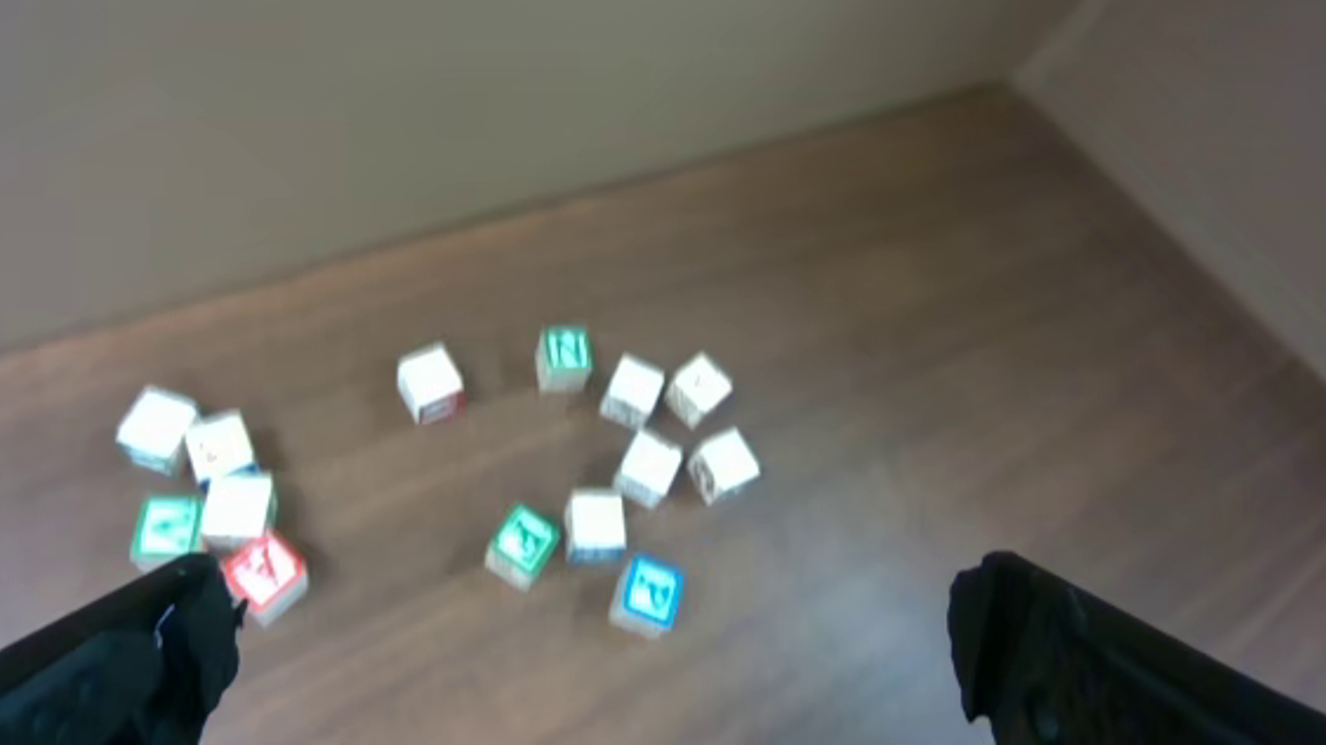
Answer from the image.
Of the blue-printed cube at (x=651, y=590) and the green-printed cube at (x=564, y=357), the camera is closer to the blue-printed cube.
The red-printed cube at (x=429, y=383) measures 0.04 m across.
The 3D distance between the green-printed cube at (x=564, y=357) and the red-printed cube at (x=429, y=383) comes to 0.09 m.
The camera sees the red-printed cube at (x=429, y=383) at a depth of 0.46 m.
